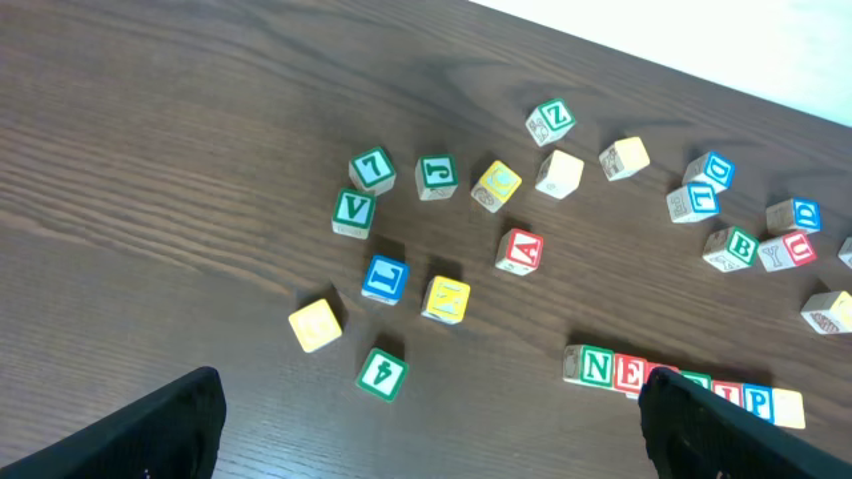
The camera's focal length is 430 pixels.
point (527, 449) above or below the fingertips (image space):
below
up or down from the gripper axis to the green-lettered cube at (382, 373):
down
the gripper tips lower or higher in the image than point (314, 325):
lower
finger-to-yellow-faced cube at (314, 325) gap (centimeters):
24.3
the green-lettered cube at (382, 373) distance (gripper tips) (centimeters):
23.7
